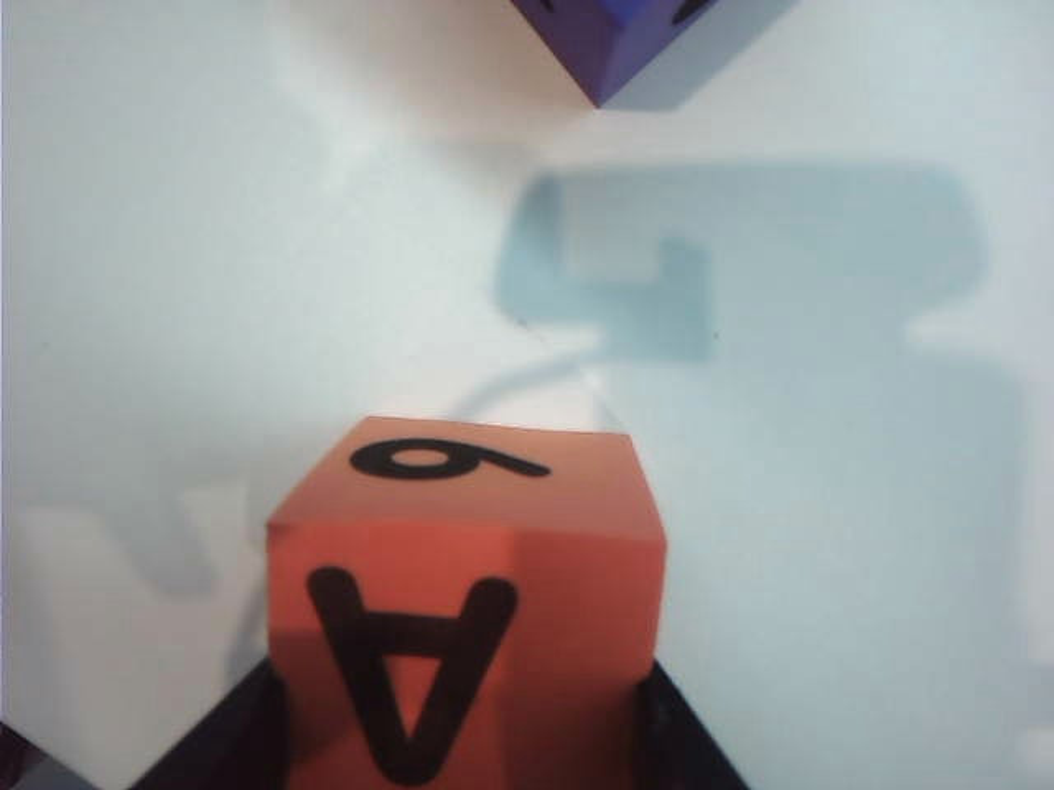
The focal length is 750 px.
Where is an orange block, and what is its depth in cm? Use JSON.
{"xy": [466, 571], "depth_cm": 9.3}
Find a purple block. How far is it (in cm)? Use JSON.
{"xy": [605, 40], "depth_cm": 9.3}
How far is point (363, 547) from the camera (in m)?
0.093
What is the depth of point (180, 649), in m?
0.153
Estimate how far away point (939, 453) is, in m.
0.141
